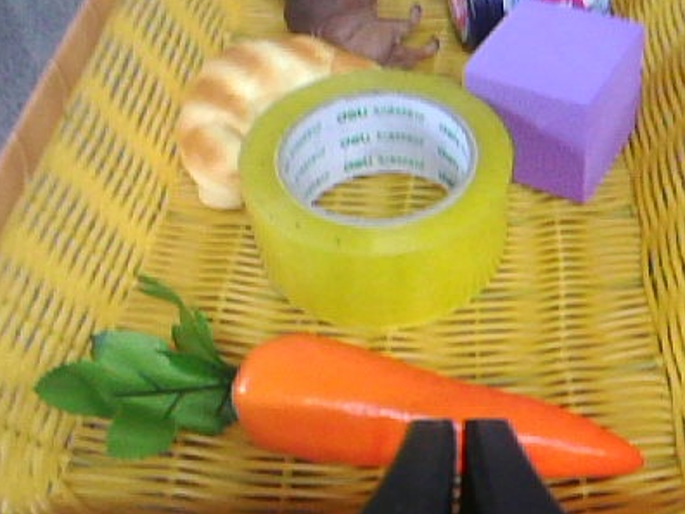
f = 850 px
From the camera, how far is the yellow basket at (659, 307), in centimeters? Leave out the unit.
33.9
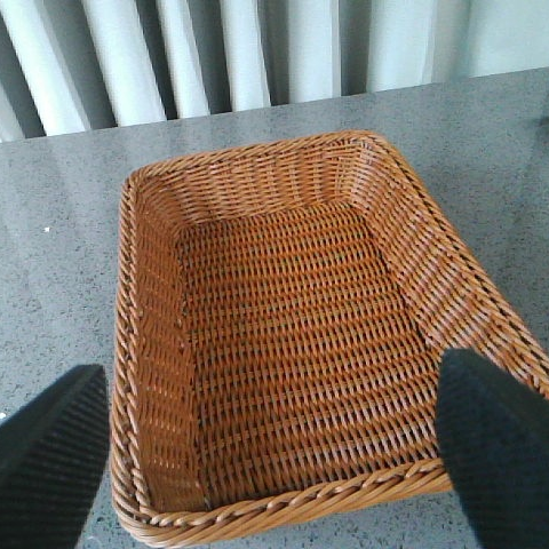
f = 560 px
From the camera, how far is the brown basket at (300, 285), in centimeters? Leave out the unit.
45.1
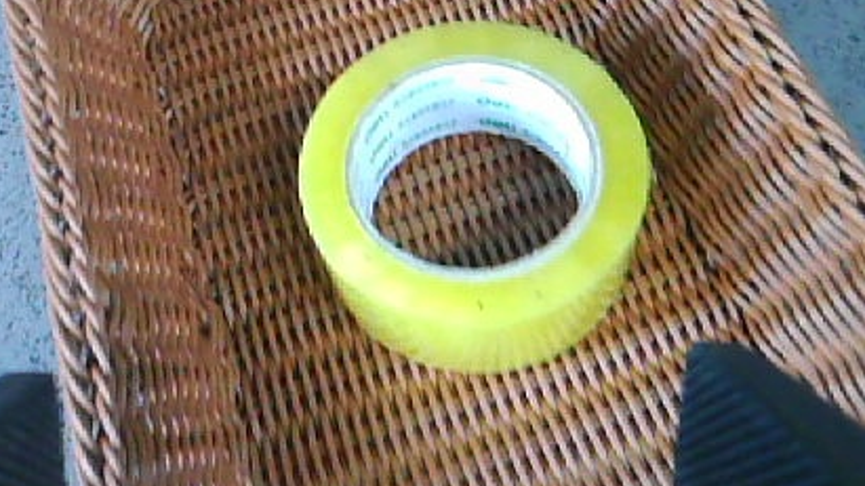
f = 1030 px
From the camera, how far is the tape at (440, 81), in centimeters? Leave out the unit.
35.6
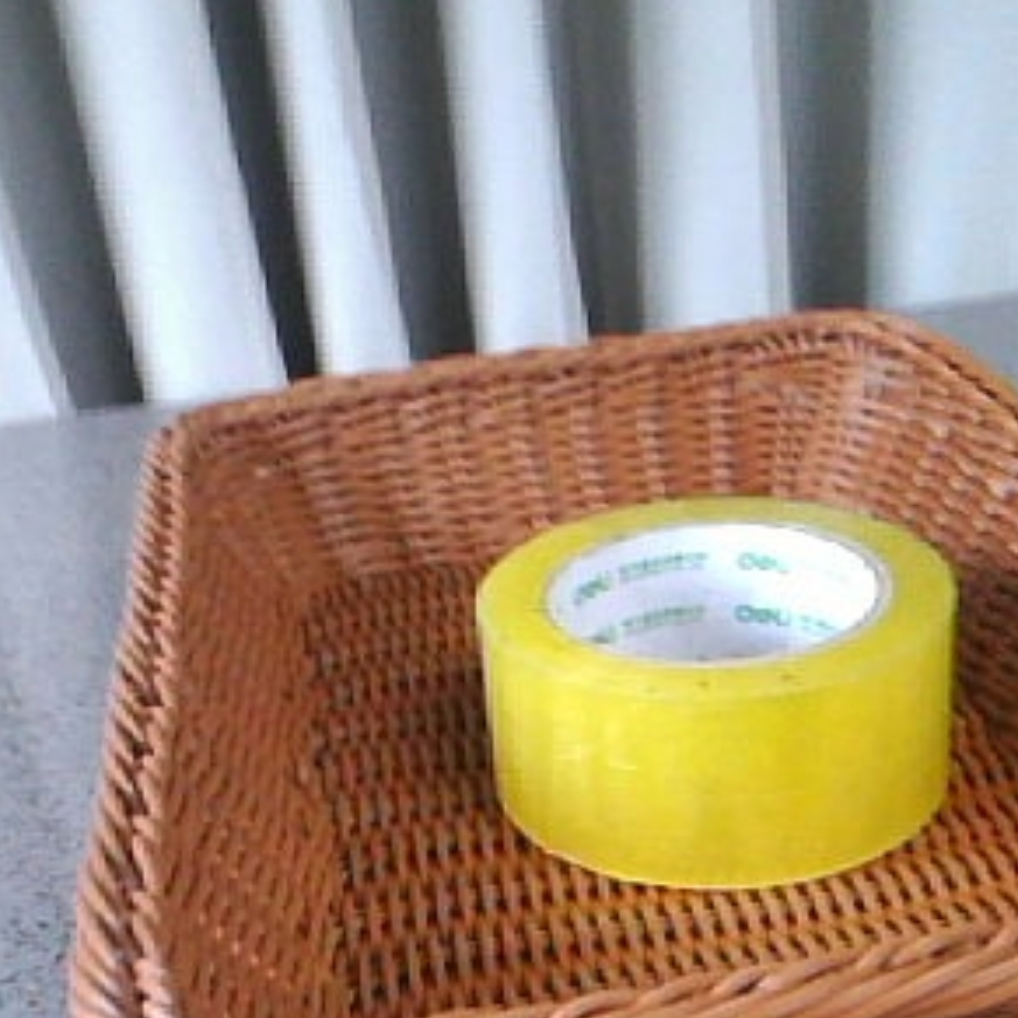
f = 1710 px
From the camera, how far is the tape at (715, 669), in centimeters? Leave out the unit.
36.2
